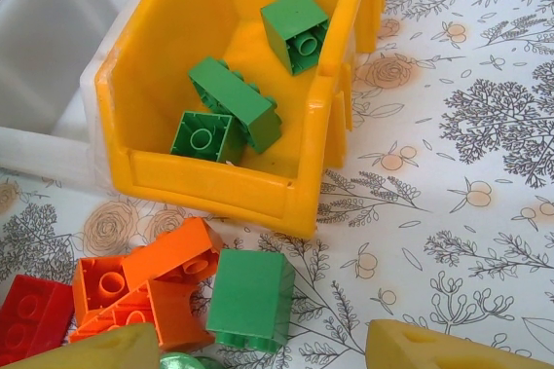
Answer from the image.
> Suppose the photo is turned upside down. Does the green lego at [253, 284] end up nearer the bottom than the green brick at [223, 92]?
no
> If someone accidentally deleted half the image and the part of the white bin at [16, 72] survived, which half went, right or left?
right
